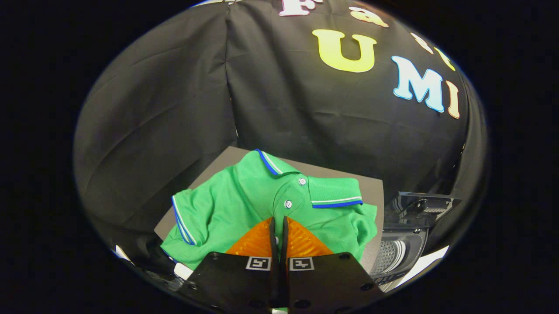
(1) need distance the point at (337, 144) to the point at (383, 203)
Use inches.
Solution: My estimate is 24.7 inches.
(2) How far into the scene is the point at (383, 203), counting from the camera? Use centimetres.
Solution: It's about 22.4 centimetres away.
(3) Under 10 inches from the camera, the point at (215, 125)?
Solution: No
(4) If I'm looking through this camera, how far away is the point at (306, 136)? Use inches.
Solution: Looks like 32.6 inches.
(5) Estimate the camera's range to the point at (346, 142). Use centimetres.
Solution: 77.1 centimetres or so.
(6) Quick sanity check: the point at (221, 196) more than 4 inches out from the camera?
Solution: Yes
